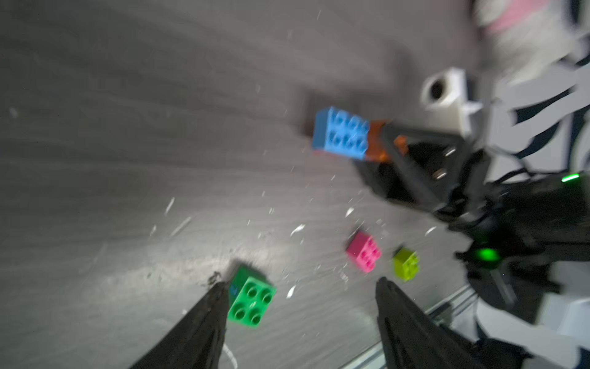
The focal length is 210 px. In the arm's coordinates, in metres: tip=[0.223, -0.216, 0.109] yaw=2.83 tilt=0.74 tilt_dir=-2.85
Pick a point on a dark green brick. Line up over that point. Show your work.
Dark green brick: pixel (252, 300)
Going straight down, the gripper lands at: (231, 235)
Offset right in the picture ≈ 0.008 m
Offset up in the picture ≈ -0.044 m
Picture right, in the arm's axes = (cos(yaw), sin(yaw)) = (cos(2.83), sin(2.83)) = (-0.952, 0.307)
Picture up, in the arm's axes = (-sin(yaw), cos(yaw)) = (-0.307, -0.952)
Move = offset right * picture right + offset up * picture up = 0.008 * (-0.952, 0.307) + (-0.044) * (-0.307, -0.952) = (0.006, 0.044) m
New position = tip + move = (0.223, -0.216) + (0.006, 0.044) = (0.229, -0.172) m
Distance to move = sqrt(0.006^2 + 0.044^2) = 0.044 m
Lined up already (within 0.02 m)? 0.044 >= 0.02, so no
